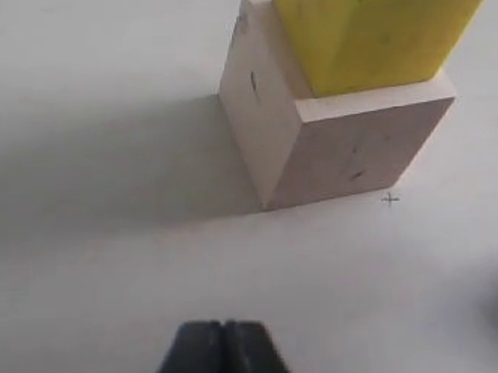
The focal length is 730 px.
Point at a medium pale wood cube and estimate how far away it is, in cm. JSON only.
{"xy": [311, 147], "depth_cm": 33.5}
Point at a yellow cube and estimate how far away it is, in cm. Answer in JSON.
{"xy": [362, 35], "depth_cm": 29.4}
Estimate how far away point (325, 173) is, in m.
0.362
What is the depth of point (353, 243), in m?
0.377
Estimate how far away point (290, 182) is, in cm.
35.8
